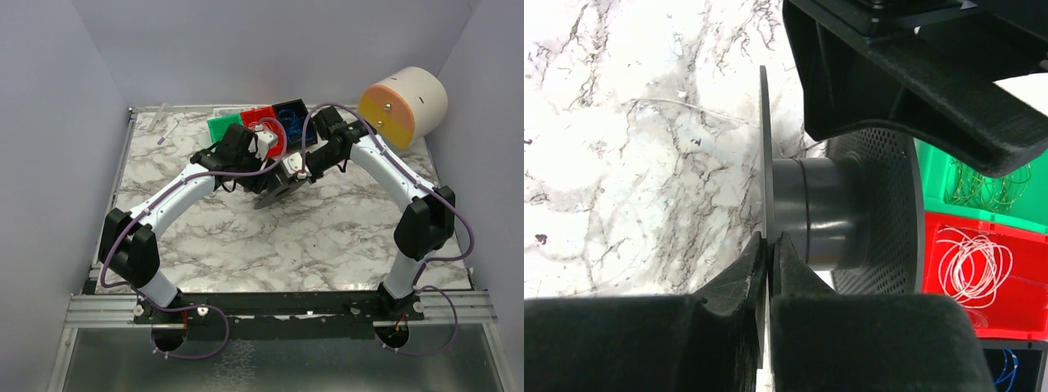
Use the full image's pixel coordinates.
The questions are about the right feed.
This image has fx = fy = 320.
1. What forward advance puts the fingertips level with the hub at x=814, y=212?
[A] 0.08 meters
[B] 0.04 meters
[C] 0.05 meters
[B] 0.04 meters
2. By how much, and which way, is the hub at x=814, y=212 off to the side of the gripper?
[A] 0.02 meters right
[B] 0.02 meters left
[A] 0.02 meters right
